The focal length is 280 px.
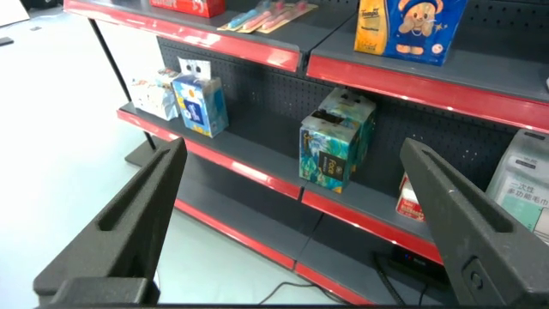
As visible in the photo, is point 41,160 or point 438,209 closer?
point 438,209

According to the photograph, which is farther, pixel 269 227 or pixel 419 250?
pixel 269 227

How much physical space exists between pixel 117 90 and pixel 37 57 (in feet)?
3.83

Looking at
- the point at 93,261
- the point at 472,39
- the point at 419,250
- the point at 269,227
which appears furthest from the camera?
the point at 269,227

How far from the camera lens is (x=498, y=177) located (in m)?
0.66

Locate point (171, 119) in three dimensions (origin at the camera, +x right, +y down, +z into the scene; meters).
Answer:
(-0.370, -0.146, 1.041)

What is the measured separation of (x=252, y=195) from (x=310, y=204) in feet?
1.55

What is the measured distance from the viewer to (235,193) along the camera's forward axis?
1.24 metres

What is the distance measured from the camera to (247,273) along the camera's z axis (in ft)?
3.56

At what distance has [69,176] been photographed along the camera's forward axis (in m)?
1.53

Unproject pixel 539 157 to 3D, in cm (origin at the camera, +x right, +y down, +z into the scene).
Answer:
(61.4, -0.4, 63.8)

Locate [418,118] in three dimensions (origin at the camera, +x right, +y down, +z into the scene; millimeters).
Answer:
(405, -112, 777)

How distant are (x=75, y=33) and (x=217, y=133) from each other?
3.01m

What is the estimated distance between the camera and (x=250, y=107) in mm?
1077

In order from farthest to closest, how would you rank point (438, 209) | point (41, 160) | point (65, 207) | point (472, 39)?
point (41, 160)
point (65, 207)
point (472, 39)
point (438, 209)

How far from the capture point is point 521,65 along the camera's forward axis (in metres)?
0.47

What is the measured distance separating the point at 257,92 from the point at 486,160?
733 mm

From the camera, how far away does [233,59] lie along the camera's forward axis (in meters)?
1.01

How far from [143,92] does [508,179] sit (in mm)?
1123

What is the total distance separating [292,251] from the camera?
1030mm

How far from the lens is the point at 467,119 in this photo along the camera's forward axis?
0.72 metres

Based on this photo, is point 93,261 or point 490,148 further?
point 490,148

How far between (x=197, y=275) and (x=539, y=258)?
1167 mm
